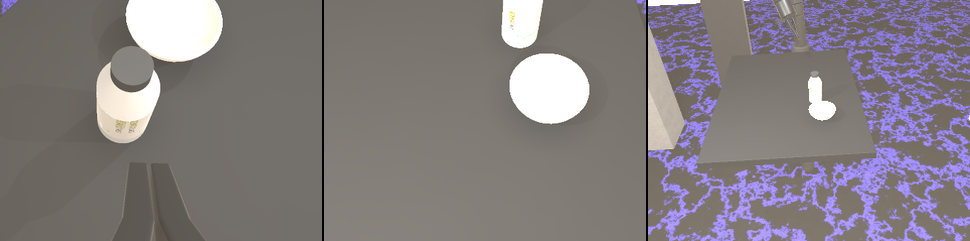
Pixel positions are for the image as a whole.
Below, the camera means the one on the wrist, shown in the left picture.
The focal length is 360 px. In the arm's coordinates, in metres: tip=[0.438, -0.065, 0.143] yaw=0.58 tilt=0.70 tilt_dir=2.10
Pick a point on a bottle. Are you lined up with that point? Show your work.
Bottle: pixel (126, 94)
Going straight down, the gripper lands at: (117, 215)
Offset right in the image: about 0.000 m
Offset up in the image: about 0.077 m
Image right, in the arm's axes = (cos(yaw), sin(yaw)) = (cos(0.58), sin(0.58)) = (0.836, 0.548)
Image up, in the arm's axes = (-sin(yaw), cos(yaw)) = (-0.548, 0.836)
Move = offset right * image right + offset up * image up = 0.000 * (0.836, 0.548) + 0.077 * (-0.548, 0.836) = (-0.042, 0.064) m
New position = tip + move = (0.438, -0.065) + (-0.042, 0.064) = (0.396, -0.001) m
Distance to move = sqrt((-0.042)^2 + 0.064^2) = 0.077 m
Lined up (within 0.02 m)? 0.077 >= 0.02, so no
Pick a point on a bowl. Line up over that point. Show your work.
Bowl: pixel (174, 19)
Going straight down, the gripper lands at: (117, 215)
Offset right in the image: about 0.059 m
Offset up in the image: about 0.208 m
Image right, in the arm's axes = (cos(yaw), sin(yaw)) = (cos(0.58), sin(0.58)) = (0.836, 0.548)
Image up, in the arm's axes = (-sin(yaw), cos(yaw)) = (-0.548, 0.836)
Move = offset right * image right + offset up * image up = 0.059 * (0.836, 0.548) + 0.208 * (-0.548, 0.836) = (-0.065, 0.206) m
New position = tip + move = (0.438, -0.065) + (-0.065, 0.206) = (0.373, 0.141) m
Distance to move = sqrt((-0.065)^2 + 0.206^2) = 0.216 m
Lined up before the move (within 0.02 m)? 0.216 >= 0.02, so no
